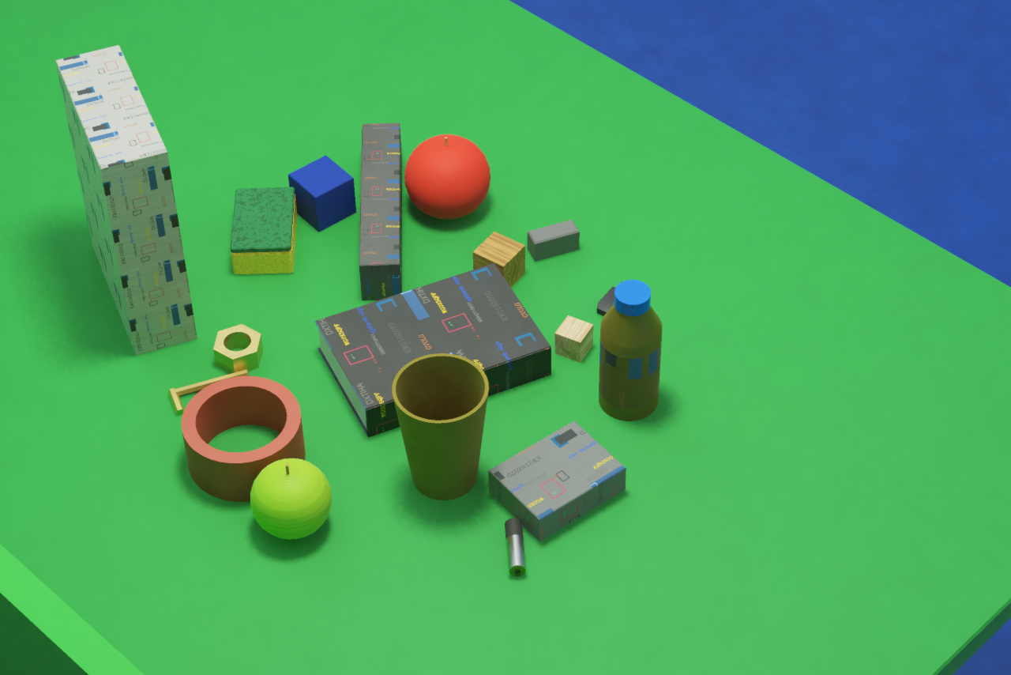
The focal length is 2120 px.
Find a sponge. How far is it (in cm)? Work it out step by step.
Position in the image: (264, 231)
Endpoints: (231, 230), (295, 230)
Apparent size = 295 - 231 = 64 px
Physical size ≈ 5.9 cm
Depth = focal length * physical size / apparent size = 2120 * 5.9 / 64 = 195.4 cm
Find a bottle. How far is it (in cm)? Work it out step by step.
Position in the image: (629, 354)
Endpoints: (599, 349), (660, 351)
Apparent size = sqrt((660 - 599)^2 + (351 - 349)^2) = 61 px
Physical size ≈ 5.1 cm
Depth = focal length * physical size / apparent size = 2120 * 5.1 / 61 = 177.2 cm
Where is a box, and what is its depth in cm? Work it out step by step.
Position in the image: (557, 480)
Endpoints: (507, 510), (606, 450)
Apparent size = sqrt((606 - 507)^2 + (510 - 450)^2) = 116 px
Physical size ≈ 9.7 cm
Depth = focal length * physical size / apparent size = 2120 * 9.7 / 116 = 177.3 cm
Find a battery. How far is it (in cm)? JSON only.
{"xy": [515, 547], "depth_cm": 170.6}
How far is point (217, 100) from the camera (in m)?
2.14
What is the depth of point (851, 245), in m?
1.98
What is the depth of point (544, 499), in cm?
172.3
